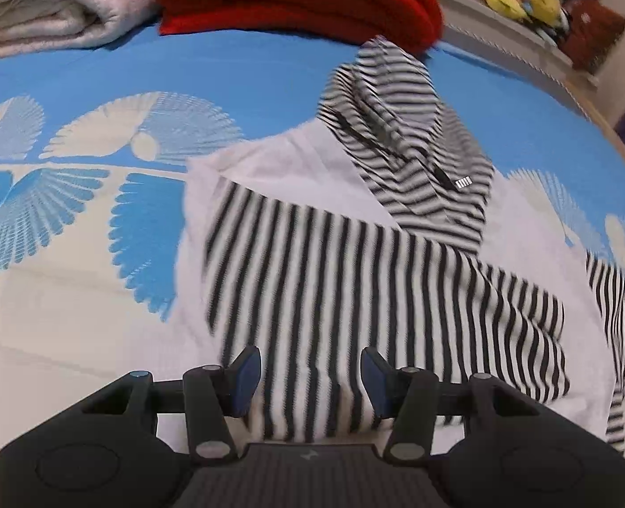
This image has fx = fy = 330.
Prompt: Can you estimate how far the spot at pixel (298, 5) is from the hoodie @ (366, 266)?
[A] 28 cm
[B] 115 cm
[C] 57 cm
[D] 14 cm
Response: [C]

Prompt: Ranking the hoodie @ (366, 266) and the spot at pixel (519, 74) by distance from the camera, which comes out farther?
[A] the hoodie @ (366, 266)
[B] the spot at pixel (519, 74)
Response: [B]

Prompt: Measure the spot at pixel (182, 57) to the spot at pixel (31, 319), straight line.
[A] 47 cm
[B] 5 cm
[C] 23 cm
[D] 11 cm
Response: [A]

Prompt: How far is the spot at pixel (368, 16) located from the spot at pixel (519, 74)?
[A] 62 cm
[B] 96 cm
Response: [A]

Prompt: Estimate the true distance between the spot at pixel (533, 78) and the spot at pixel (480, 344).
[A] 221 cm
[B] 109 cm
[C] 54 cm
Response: [B]

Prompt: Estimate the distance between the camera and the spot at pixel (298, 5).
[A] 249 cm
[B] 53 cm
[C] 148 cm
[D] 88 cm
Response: [B]

